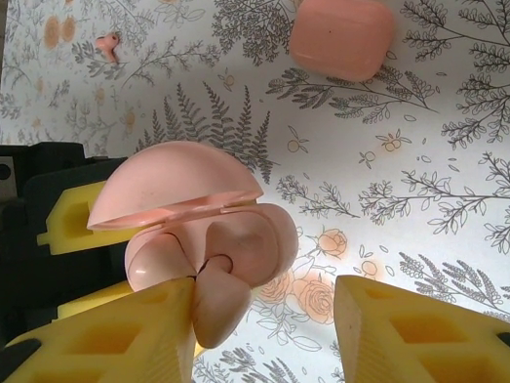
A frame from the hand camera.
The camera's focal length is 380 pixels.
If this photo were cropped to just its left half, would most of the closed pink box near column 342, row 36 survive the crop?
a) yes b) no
b
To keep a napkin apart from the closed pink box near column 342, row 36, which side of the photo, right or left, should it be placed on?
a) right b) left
b
